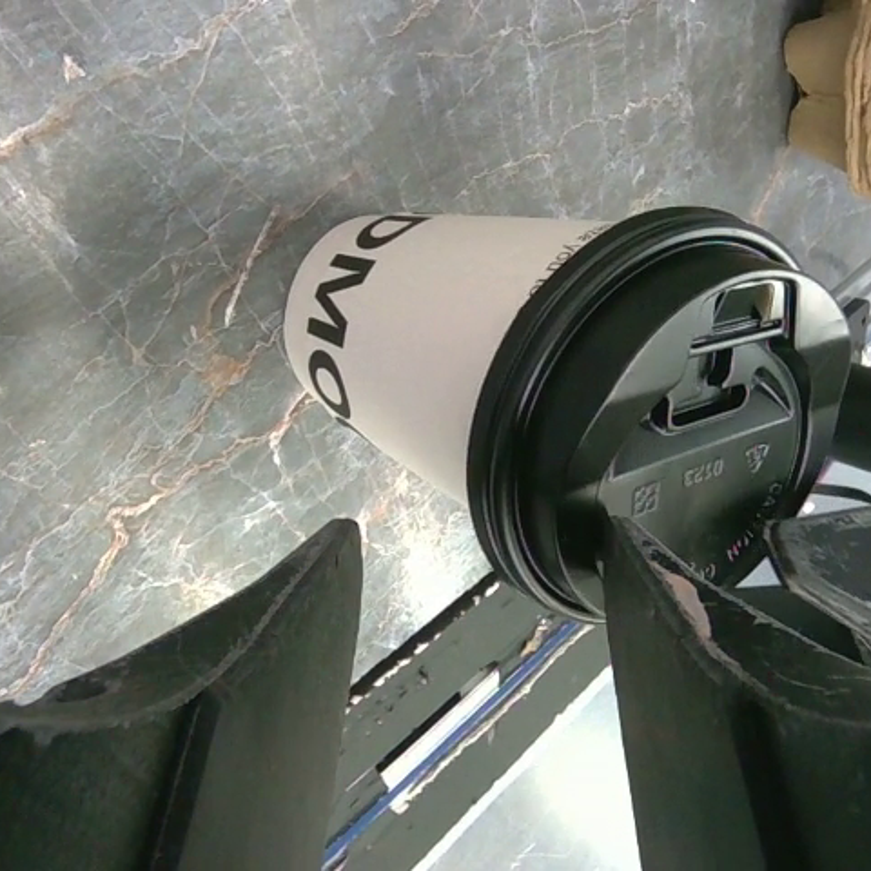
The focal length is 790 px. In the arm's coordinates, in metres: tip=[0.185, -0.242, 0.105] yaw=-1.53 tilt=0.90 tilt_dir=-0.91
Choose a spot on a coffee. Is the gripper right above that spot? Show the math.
Coffee: at (409, 354)
Where the gripper would land: (479, 536)
Offset right in the image ≈ 0.012 m, after correcting for the viewing angle (in raw pixels, the point is left of the landing spot)
Offset up in the image ≈ 0.027 m
Image right, in the arm's axes = (cos(yaw), sin(yaw)) = (cos(-1.53), sin(-1.53)) = (0.041, -0.999)
Image up, in the arm's axes = (-sin(yaw), cos(yaw)) = (0.999, 0.041)
Move = offset right * image right + offset up * image up = 0.012 * (0.041, -0.999) + 0.027 * (0.999, 0.041) = (0.027, -0.011) m
Goal = tip + move = (0.185, -0.242) + (0.027, -0.011) = (0.212, -0.253) m
Distance to move = sqrt(0.027^2 + (-0.011)^2) = 0.029 m
Lined up (within 0.02 m)? 0.029 >= 0.02, so no
